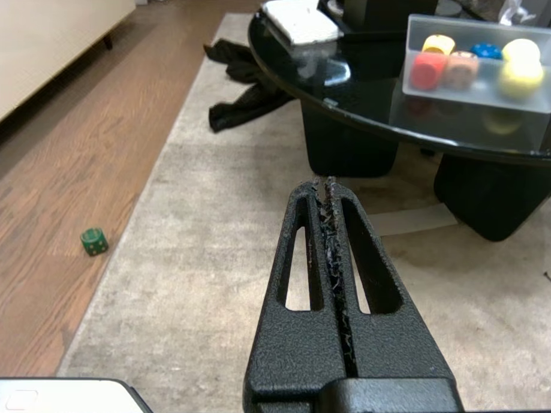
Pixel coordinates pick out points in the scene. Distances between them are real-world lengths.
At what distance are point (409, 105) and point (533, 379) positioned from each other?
55.7cm

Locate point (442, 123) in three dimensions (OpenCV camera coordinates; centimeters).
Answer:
(24.8, -12.4, 58.7)

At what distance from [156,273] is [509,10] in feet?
3.20

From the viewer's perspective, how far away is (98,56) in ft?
5.77

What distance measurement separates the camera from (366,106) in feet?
2.03

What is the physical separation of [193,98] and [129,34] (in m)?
0.76

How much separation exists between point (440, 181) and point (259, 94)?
0.69 meters

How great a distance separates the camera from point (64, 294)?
0.86 metres

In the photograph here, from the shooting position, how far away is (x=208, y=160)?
119.6 centimetres

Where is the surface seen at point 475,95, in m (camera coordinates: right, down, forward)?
(0.315, -0.176, 0.620)

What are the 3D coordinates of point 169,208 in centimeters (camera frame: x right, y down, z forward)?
(-28.0, 0.4, 104.8)

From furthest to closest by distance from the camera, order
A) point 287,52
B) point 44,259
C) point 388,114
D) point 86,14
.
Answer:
point 86,14
point 44,259
point 287,52
point 388,114

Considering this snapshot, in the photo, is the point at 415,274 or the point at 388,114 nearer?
the point at 388,114

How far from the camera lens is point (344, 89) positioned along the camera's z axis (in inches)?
26.10

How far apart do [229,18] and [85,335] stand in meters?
1.82

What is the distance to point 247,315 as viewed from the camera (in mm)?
815

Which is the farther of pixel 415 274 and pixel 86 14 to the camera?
pixel 86 14

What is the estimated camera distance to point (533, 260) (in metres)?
0.92

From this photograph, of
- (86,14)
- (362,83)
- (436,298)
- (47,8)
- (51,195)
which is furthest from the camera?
(86,14)

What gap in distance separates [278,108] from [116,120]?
56.4 cm

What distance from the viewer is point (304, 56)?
75.5 cm

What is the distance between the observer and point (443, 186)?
3.347 feet

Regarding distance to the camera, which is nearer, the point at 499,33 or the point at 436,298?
the point at 499,33
